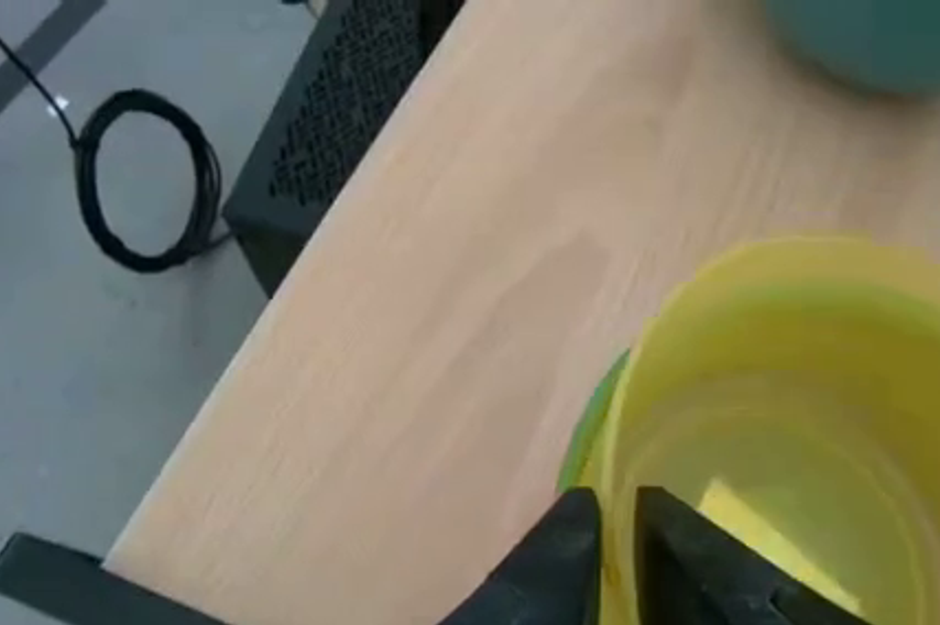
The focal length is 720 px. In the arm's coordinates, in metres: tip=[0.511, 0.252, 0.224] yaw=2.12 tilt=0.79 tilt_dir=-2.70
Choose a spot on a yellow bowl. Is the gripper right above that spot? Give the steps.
Yellow bowl: pixel (846, 408)
Spot straight below the gripper: (571, 607)
Gap right in the picture ≈ 0.054 m
Gap up in the picture ≈ 0.035 m
Picture right, in the arm's axes = (cos(yaw), sin(yaw)) = (cos(2.12), sin(2.12)) = (-0.522, 0.853)
Picture up, in the arm's axes = (-sin(yaw), cos(yaw)) = (-0.853, -0.522)
Move = gap right × picture right + gap up × picture up = 0.054 × (-0.522, 0.853) + 0.035 × (-0.853, -0.522) = (-0.058, 0.028) m
Goal = tip + move = (0.511, 0.252) + (-0.058, 0.028) = (0.453, 0.280) m
Length of the move = √((-0.058)² + 0.028²) = 0.064 m
Lined up (within 0.02 m)? 0.064 ≥ 0.02, so no
